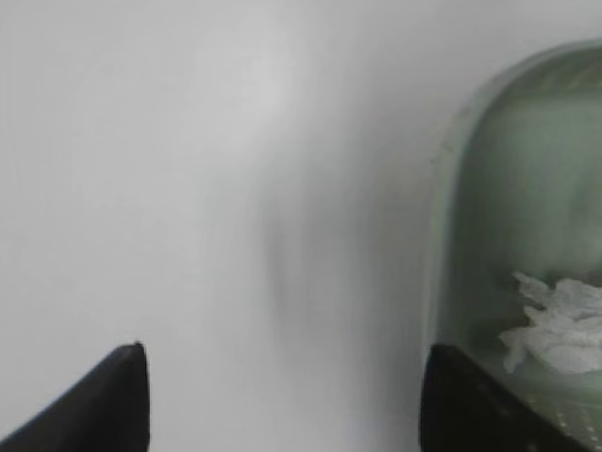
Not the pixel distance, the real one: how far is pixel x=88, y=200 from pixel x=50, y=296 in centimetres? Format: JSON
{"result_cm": 5.0}

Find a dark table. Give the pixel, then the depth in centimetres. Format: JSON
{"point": null, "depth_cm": null}

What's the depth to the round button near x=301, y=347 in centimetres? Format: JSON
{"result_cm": null}

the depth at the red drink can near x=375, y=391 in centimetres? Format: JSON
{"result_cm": null}

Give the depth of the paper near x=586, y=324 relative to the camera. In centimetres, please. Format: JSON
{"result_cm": 25.3}

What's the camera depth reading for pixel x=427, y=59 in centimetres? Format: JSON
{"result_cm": 23.3}

